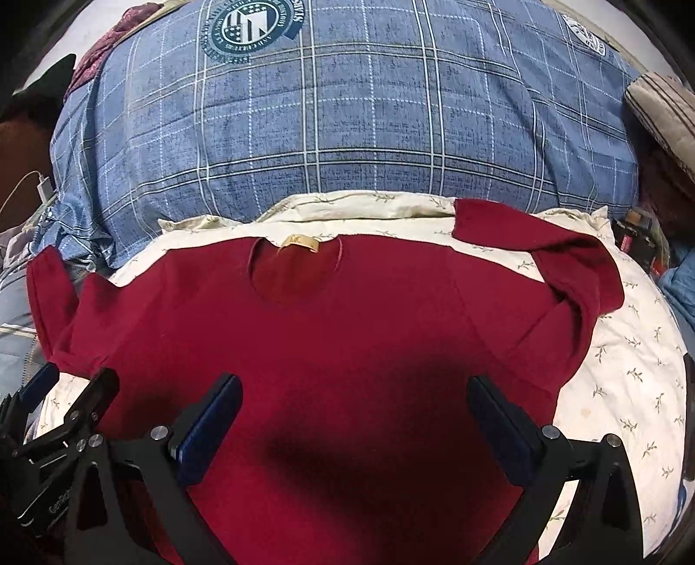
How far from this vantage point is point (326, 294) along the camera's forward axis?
0.726 ft

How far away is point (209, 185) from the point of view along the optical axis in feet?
0.99

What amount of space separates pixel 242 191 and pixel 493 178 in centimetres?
33.4

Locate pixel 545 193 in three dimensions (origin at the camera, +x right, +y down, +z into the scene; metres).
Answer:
(0.283, -0.150, 0.292)

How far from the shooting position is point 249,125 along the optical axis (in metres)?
0.27

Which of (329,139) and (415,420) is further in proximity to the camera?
(329,139)

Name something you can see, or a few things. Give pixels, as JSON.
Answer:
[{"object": "floral sheet", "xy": [630, 374]}]

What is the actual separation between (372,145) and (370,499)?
0.34 metres

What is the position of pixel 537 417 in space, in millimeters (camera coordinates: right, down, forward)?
(109, 72, 116)

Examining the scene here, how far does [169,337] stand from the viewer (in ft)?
0.62

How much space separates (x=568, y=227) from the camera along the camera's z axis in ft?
0.93

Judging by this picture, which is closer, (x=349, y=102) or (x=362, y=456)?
(x=362, y=456)

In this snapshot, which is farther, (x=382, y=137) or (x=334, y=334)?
(x=382, y=137)

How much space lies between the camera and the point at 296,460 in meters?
0.13

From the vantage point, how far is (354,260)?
250mm

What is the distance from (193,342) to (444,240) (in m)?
0.27

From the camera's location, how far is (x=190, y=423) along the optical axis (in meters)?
0.07

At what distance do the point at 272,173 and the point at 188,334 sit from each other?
21.9cm
